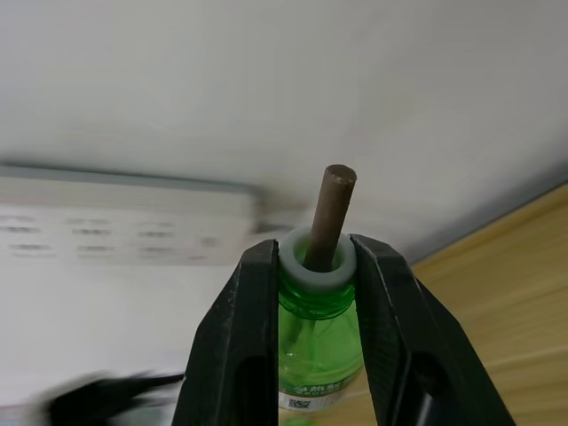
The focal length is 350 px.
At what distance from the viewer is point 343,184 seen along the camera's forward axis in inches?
2.92

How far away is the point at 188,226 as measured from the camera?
0.219m

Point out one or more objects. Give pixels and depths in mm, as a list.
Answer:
- green liquid bottle (312,342): 94 mm

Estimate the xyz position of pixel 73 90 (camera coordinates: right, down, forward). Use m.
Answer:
(-0.094, -0.055, 0.151)

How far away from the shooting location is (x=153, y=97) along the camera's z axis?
0.161 meters

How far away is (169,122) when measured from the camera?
175mm

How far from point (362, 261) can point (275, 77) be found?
0.362 feet

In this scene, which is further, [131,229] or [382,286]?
[131,229]

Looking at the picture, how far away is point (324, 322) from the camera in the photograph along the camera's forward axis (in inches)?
3.59

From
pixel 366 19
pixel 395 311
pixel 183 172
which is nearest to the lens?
pixel 395 311

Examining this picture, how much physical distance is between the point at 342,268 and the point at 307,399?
0.043 metres

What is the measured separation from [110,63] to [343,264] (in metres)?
0.130

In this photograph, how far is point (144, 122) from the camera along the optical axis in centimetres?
17.2

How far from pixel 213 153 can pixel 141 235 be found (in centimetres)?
7.0

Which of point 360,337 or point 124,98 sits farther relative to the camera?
point 124,98

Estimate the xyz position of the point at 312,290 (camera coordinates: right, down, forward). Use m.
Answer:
(0.007, 0.019, 0.085)

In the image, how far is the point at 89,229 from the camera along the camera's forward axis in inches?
7.90

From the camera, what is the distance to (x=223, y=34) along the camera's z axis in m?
0.142
